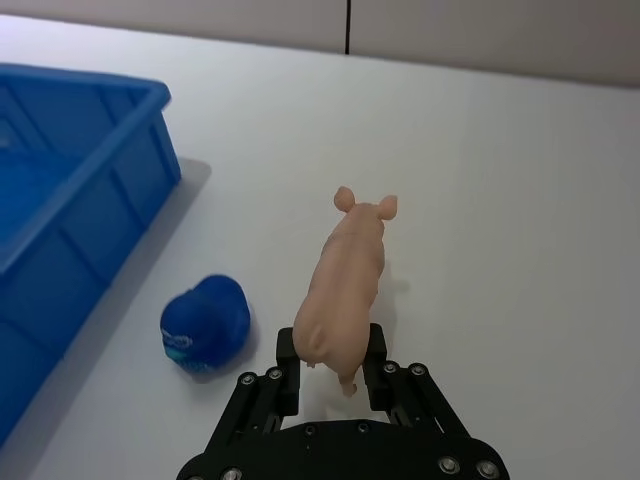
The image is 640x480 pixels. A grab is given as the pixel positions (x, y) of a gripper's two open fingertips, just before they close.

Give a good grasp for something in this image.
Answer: [[157, 373], [253, 280]]

